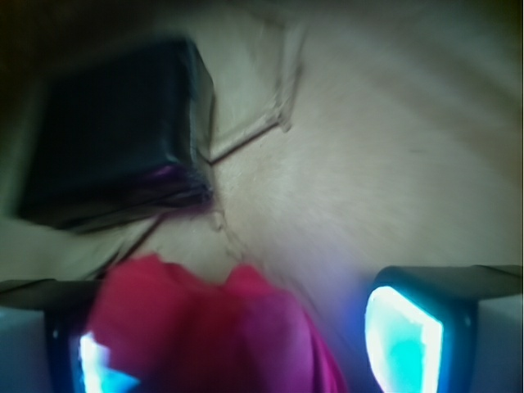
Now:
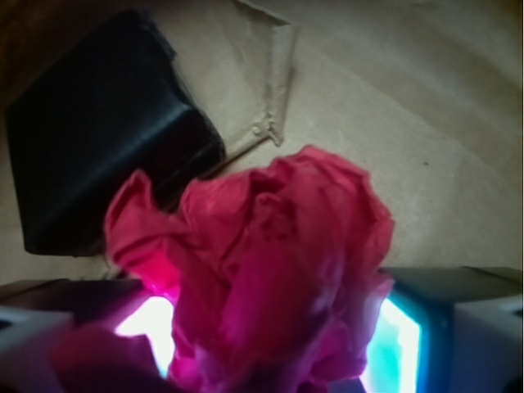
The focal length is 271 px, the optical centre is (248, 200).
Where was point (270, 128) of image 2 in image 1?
[279, 116]
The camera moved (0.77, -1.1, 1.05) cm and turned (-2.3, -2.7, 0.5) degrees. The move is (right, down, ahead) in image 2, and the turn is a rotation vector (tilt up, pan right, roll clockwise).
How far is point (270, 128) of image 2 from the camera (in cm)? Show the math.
In image 1: (279, 116)
Lens distortion: small
Corrected for the turn = (279, 116) rotated by (2.3, 2.7, -0.5) degrees = (292, 103)
Disparity in y = 103 − 128 = -25 px
Pixels from centre = 103 − 200 = -97 px
Depth = (focal length × move down − pixels from centre × move ahead) ÷ disparity = (271 × (-1.1) − (-97) × 1.05) ÷ (-25) = (-298.1 − (-101.85)) ÷ (-25) = -196.25 ÷ (-25) = 7.8 cm
